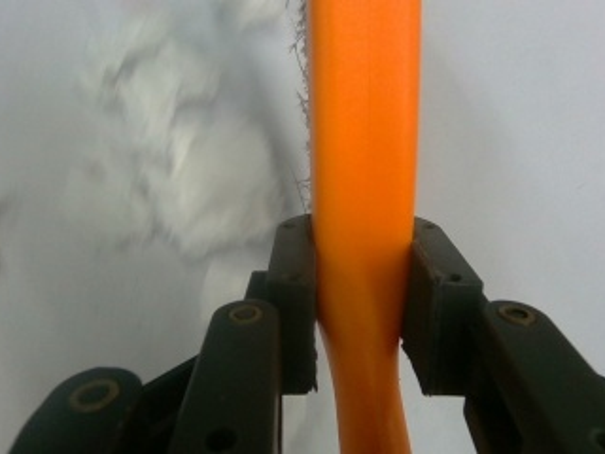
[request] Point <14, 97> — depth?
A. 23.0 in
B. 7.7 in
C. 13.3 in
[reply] B
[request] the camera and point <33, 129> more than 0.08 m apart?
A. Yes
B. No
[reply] A
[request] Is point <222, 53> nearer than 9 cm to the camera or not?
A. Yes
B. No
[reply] B
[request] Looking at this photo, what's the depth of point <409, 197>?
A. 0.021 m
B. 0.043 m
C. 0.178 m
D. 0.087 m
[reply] D
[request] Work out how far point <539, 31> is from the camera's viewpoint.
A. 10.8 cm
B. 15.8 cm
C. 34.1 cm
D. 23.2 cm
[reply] D
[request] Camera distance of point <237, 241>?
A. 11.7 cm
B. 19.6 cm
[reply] B
